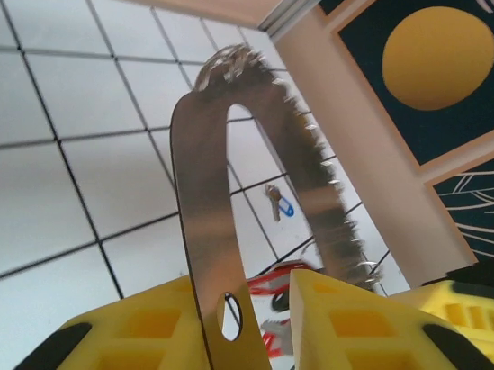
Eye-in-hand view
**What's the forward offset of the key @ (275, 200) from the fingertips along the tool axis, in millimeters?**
345 mm

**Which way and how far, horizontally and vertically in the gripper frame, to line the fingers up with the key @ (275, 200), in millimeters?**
29 mm right / 201 mm down

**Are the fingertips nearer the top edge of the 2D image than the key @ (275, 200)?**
no

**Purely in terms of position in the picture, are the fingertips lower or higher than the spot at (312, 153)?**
lower

